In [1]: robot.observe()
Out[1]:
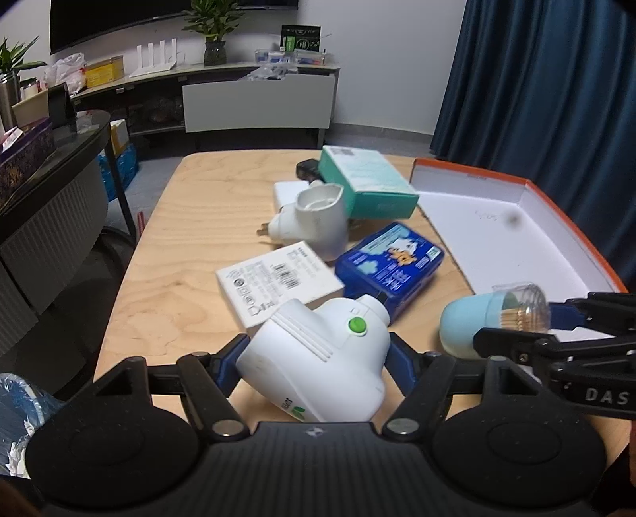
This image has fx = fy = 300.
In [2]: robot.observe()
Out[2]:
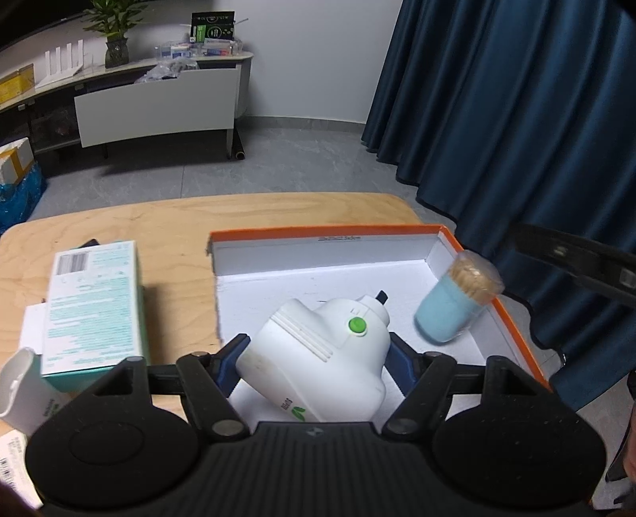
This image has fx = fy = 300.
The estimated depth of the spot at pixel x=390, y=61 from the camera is 37 inches.
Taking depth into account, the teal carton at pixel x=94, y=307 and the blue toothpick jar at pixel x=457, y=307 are 9 inches apart.
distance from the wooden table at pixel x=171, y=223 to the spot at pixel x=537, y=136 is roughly 35 inches
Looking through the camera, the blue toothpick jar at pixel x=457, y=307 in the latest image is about 7 inches away.
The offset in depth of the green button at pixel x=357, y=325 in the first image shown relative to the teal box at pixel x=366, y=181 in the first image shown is -4 inches.
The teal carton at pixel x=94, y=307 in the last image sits 5 inches from the camera.
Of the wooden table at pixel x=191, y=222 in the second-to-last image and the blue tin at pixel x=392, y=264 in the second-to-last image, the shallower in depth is the blue tin.
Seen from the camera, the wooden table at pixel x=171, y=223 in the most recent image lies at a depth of 10 inches.
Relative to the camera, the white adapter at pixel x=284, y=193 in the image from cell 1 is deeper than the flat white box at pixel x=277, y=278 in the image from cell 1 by 3 inches.
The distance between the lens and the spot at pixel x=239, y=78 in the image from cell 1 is 34 inches.
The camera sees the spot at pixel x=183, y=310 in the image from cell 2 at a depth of 8 inches.
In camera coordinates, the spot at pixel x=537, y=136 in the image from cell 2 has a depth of 23 inches.
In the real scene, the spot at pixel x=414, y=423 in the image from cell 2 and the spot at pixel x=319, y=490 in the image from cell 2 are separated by 1 inch, point to point.
